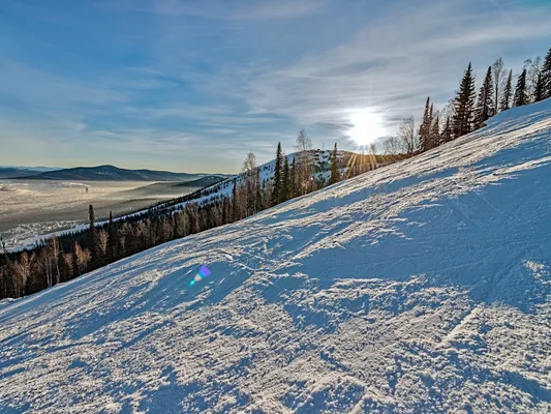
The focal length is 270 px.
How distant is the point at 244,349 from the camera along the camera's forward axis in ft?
15.8

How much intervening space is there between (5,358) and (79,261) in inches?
1832

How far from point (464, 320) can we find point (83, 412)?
6087mm

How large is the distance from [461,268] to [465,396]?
3008 mm

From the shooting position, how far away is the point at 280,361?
437cm

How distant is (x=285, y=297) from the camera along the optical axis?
621cm

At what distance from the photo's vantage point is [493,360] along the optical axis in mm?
3440

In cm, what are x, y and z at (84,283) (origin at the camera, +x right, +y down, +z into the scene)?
(-956, 381, 1354)

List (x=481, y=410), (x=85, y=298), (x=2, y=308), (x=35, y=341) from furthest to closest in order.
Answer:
1. (x=2, y=308)
2. (x=85, y=298)
3. (x=35, y=341)
4. (x=481, y=410)

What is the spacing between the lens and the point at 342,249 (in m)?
7.73

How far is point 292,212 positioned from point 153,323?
906 centimetres

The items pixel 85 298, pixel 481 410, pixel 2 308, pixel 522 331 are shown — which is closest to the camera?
pixel 481 410

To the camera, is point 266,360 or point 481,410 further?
point 266,360

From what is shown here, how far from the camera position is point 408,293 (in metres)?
5.18

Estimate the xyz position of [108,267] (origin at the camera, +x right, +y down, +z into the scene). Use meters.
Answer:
(-10.36, 3.76, 16.74)

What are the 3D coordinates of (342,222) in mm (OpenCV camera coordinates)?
(2530, 566, 10028)

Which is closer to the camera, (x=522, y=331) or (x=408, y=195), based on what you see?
(x=522, y=331)

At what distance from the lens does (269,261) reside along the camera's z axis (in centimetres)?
842

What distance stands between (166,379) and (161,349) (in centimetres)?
98

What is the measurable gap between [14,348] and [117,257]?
152ft

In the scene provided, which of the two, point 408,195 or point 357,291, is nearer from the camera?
point 357,291

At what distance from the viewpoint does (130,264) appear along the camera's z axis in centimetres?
1416

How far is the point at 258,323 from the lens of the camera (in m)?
5.49
